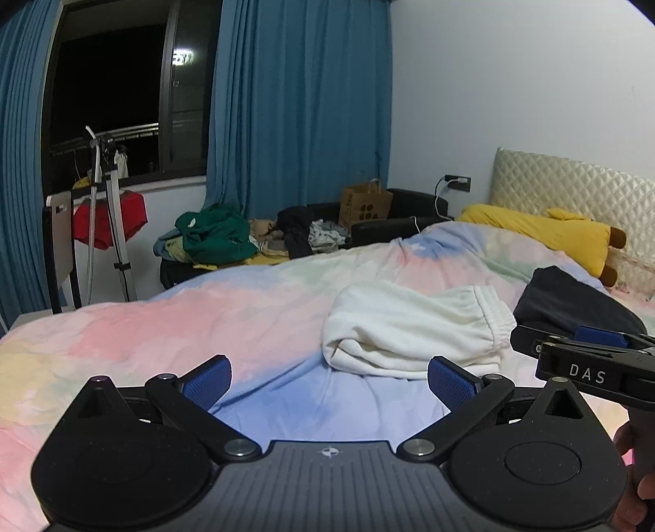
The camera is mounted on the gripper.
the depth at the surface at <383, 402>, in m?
Looks like 0.457 m.
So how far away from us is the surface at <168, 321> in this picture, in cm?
64.4 cm.
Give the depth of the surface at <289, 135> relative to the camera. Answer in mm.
I'd say 1914 mm.
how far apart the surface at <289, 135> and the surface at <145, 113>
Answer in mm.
I get 1040 mm.
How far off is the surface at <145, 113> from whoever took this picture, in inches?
Roughly 61.2 in.
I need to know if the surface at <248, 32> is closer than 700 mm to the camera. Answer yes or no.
no
